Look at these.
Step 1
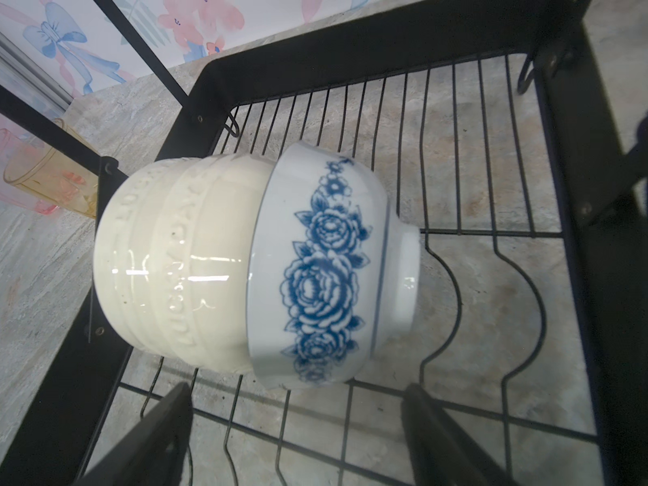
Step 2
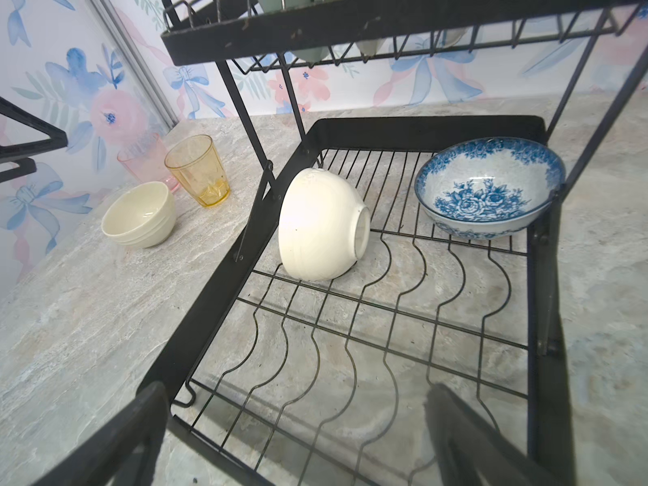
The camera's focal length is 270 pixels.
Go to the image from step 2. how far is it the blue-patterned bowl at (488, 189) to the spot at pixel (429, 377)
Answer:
195 mm
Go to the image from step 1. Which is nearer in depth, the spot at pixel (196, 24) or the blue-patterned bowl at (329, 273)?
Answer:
the blue-patterned bowl at (329, 273)
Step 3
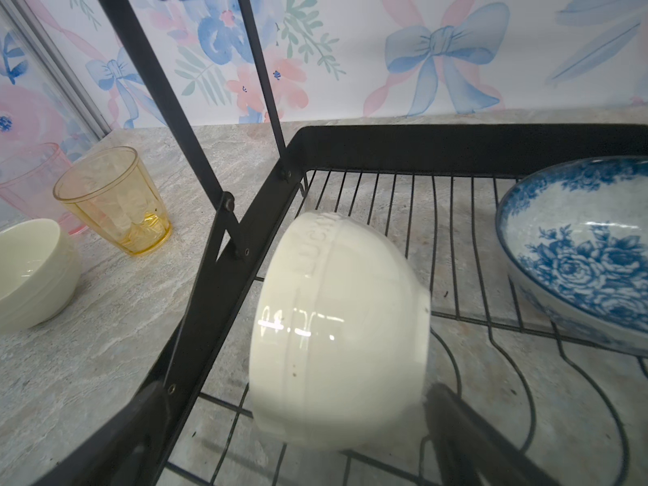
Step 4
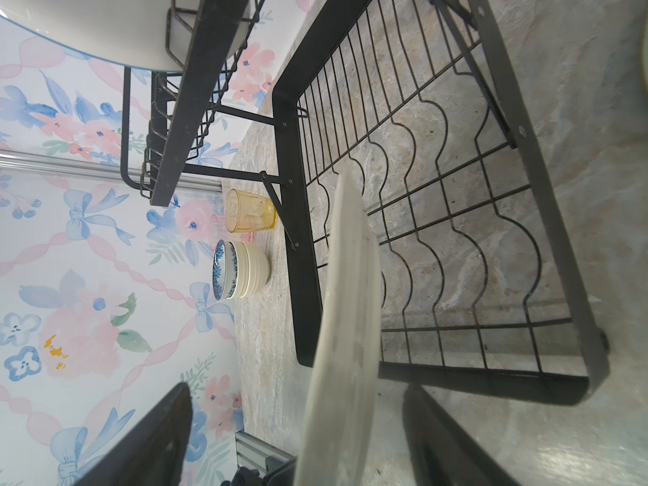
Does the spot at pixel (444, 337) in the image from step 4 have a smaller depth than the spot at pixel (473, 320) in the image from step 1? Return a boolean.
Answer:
false
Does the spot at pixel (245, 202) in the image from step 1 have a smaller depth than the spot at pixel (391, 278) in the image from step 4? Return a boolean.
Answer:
true
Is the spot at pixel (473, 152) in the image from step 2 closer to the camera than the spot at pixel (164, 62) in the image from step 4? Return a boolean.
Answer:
false
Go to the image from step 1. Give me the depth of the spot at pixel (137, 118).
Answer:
410 mm
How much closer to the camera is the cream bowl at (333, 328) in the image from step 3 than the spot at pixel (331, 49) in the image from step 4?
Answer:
290 mm
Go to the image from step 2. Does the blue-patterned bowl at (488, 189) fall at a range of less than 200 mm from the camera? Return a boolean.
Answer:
false
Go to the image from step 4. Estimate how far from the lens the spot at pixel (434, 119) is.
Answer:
292 mm
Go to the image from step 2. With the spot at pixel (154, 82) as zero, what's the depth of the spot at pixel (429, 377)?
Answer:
-438 mm
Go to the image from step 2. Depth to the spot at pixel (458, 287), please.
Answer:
298 mm
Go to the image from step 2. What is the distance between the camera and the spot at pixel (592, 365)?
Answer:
242 mm
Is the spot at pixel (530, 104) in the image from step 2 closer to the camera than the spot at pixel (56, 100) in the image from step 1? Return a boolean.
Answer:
true
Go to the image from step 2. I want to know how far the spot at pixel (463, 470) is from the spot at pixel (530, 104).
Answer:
532 mm
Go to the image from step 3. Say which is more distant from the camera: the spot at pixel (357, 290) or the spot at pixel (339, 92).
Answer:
the spot at pixel (339, 92)
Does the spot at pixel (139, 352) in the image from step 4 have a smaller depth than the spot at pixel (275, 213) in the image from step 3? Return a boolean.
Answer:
false
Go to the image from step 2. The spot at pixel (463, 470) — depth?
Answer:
83 mm
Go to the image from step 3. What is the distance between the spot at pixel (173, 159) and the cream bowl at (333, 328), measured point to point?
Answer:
446 mm
